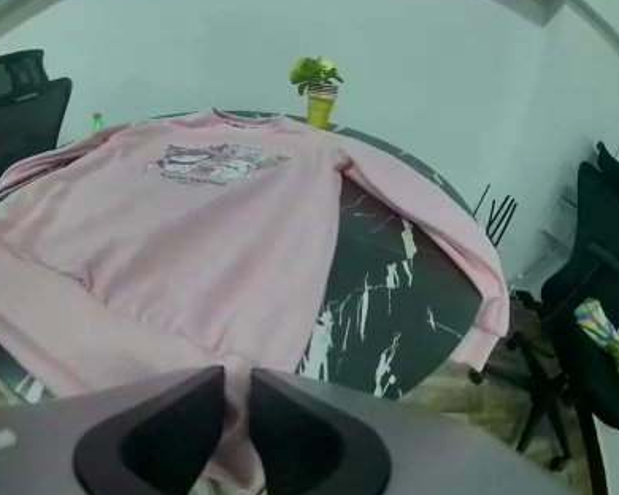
The z-distance from the camera to the spot at pixel (234,78) is 32 in.
Of the spot at pixel (334,416) and the spot at pixel (264,108), the more distant from the viewpoint is the spot at pixel (264,108).
The distance separating the spot at pixel (264,108) and the spot at pixel (434,375) is roughly 40 in.
